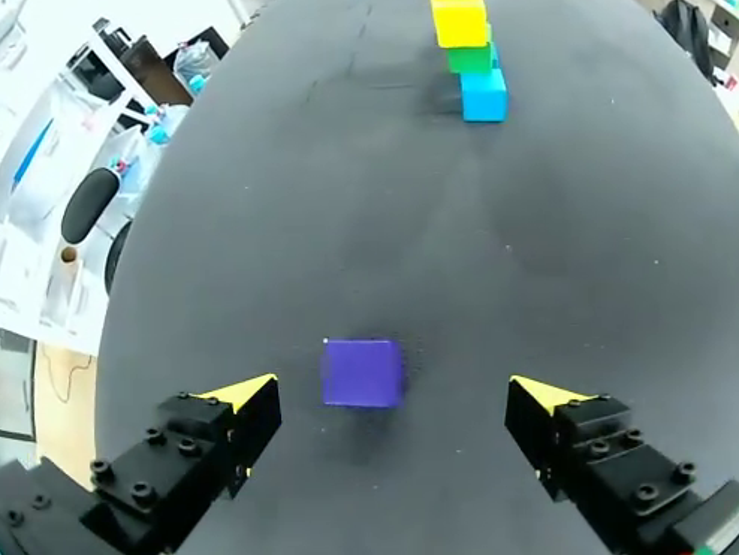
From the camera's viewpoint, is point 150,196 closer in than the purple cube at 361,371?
No.
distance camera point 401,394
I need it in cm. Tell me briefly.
In camera coordinates, point 401,394 has a depth of 15.3cm.
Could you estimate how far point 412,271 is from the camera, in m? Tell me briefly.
In camera coordinates, point 412,271 has a depth of 0.175m.
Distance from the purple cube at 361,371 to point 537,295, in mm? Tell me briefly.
Straight-line distance, point 537,295 to the purple cube at 361,371: 101mm.
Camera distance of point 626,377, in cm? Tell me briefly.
The camera sees point 626,377 at a depth of 12.4cm.
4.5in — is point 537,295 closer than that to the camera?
No.
